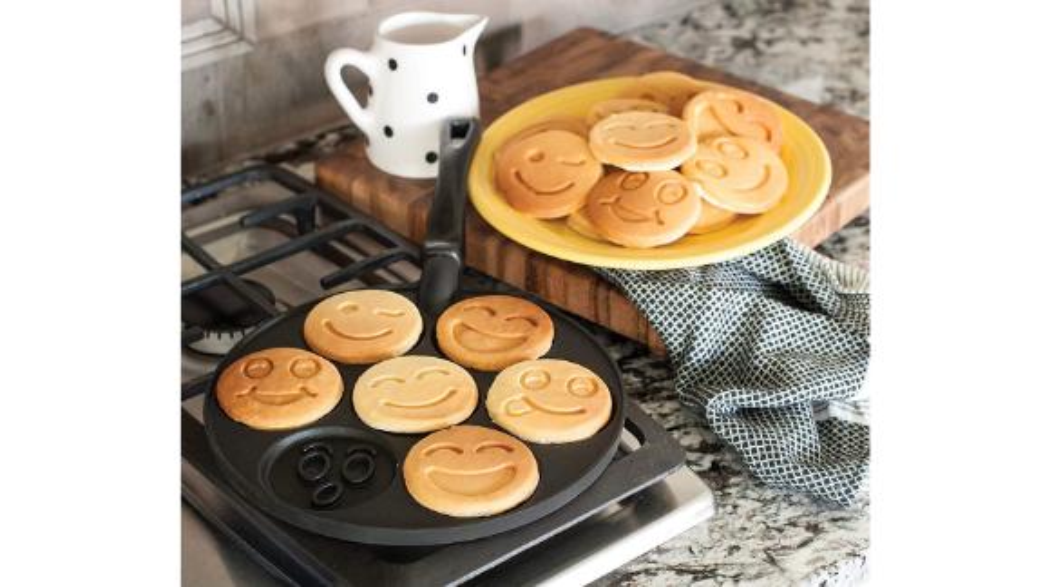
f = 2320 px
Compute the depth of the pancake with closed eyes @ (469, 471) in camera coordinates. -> Maybe 1.43 m.
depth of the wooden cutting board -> 1.68 m from the camera.
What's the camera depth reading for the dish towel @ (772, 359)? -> About 1.59 m from the camera.
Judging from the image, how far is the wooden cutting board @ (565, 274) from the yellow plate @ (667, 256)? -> About 0.08 m.
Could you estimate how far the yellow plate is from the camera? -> 1.64 m, roughly.
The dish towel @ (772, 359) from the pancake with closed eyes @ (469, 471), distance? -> About 0.26 m apart.
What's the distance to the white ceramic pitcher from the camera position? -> The depth is 1.77 m.
